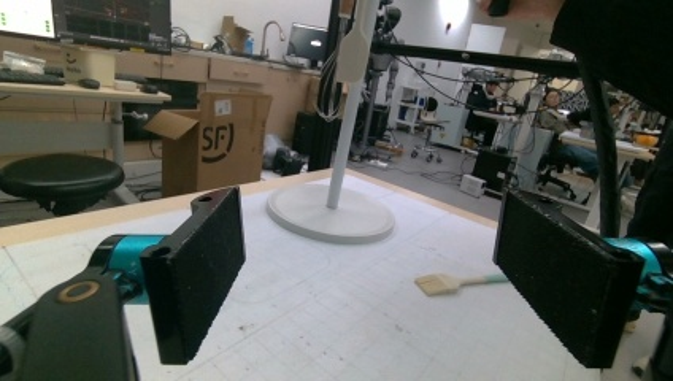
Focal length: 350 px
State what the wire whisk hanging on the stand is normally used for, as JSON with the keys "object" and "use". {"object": "whisk", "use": "beating or mixing food ingredients"}
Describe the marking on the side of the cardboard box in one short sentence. It has the letters "SF" printed in black with a curved line around them.
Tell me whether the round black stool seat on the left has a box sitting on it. No, it's empty.
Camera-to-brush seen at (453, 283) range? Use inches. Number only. 16.3
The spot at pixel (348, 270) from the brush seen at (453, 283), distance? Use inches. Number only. 5.0
